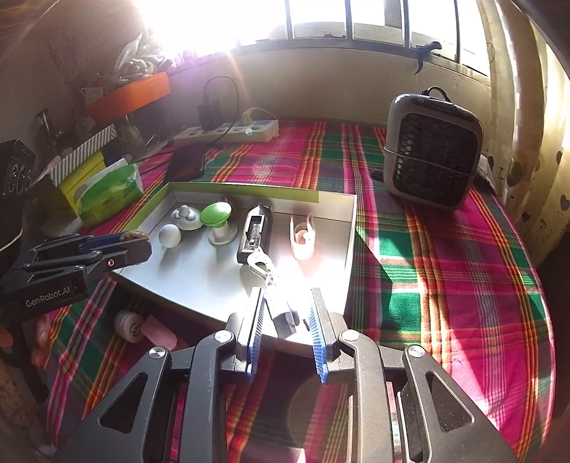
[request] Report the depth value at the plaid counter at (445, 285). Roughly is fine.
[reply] about 16 centimeters
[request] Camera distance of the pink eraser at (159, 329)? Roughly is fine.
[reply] about 14 centimeters
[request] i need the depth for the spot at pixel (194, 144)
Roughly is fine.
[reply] about 42 centimeters
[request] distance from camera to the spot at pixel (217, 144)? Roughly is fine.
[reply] about 43 centimeters
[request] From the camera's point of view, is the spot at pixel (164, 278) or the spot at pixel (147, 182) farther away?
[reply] the spot at pixel (147, 182)
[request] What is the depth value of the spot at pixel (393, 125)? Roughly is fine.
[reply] about 20 centimeters
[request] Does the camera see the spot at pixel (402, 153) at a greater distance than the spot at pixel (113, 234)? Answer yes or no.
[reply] yes
